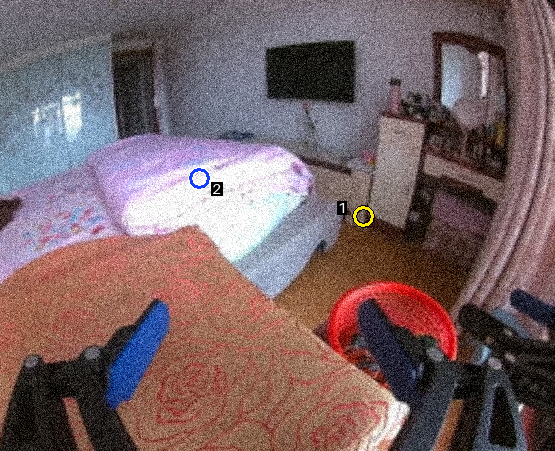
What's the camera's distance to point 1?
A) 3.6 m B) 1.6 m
B
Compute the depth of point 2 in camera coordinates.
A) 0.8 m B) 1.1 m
A
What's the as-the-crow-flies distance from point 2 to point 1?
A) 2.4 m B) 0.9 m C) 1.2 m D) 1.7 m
C
